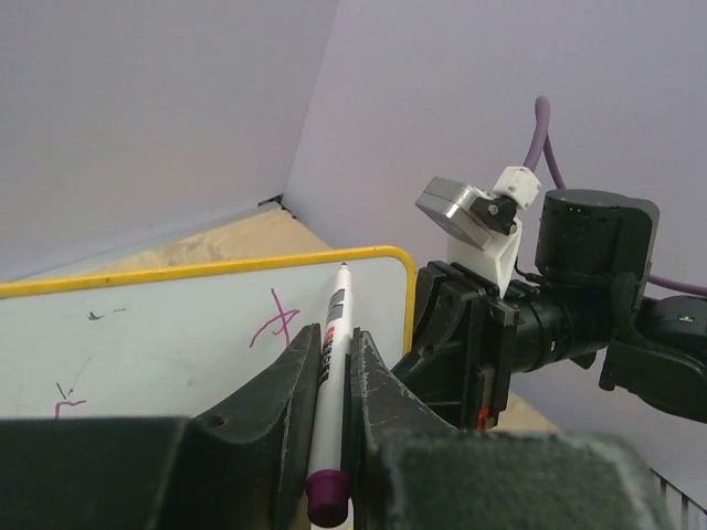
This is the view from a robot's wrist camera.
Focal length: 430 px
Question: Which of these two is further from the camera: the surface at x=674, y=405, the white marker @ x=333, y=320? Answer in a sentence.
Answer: Of the surface at x=674, y=405 and the white marker @ x=333, y=320, the camera is farther from the surface at x=674, y=405.

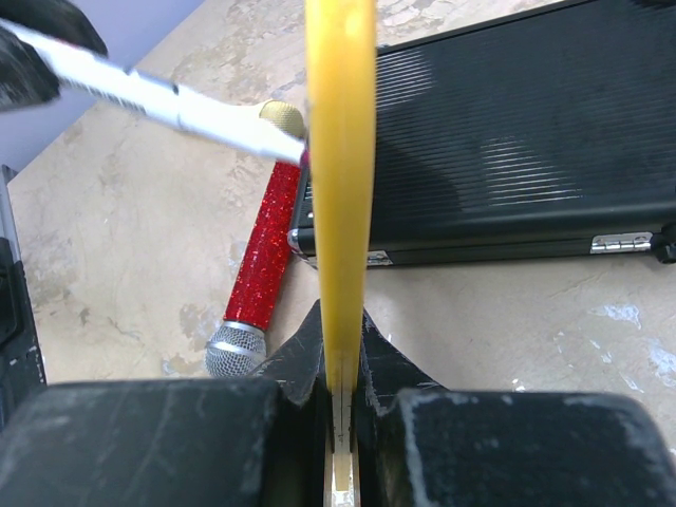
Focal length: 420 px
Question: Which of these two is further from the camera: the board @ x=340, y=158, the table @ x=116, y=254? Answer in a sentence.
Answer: Of the board @ x=340, y=158 and the table @ x=116, y=254, the camera is farther from the table.

